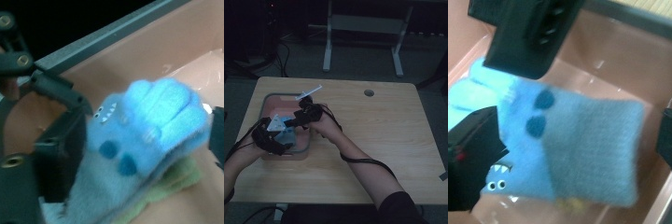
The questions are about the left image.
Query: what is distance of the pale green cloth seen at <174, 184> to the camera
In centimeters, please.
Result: From the lens, the pale green cloth seen at <174, 184> is about 15.6 cm away.
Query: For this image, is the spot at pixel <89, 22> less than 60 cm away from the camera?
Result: No
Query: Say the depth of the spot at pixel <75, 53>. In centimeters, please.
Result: Relative to the camera, the spot at pixel <75, 53> sits at a depth of 19.4 cm.
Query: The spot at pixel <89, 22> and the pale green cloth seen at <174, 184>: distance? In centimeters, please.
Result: The direct distance between the spot at pixel <89, 22> and the pale green cloth seen at <174, 184> works out to 113.5 cm.
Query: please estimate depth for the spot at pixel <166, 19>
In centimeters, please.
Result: From the viewpoint of this photo, the spot at pixel <166, 19> is 19.4 cm away.
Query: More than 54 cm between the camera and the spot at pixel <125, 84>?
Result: No
